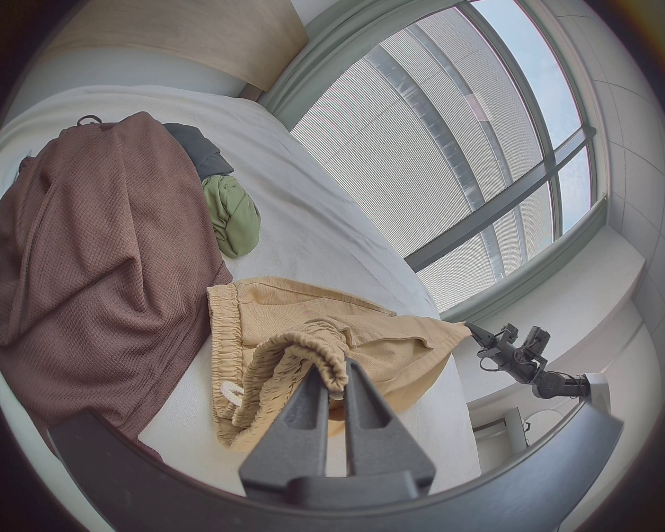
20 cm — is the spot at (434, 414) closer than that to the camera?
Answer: No.
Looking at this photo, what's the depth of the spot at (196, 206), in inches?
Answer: 7.0 in.
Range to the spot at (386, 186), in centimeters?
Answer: 114.5 cm.
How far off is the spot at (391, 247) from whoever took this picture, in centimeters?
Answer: 118.5 cm.
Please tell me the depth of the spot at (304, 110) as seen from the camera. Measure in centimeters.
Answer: 82.4 cm.
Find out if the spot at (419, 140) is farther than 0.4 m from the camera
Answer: Yes.
